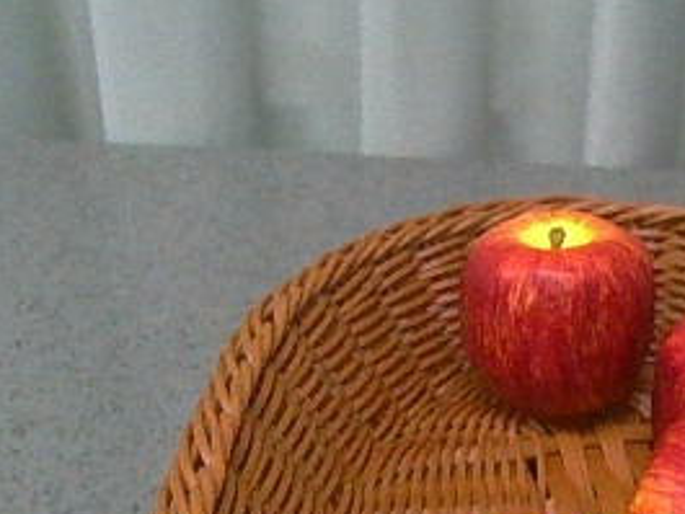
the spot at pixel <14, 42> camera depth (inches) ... 28
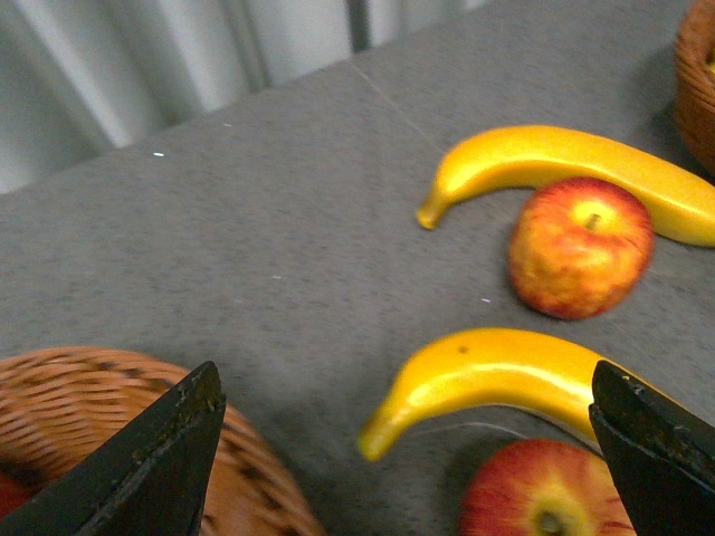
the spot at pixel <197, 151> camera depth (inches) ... 15
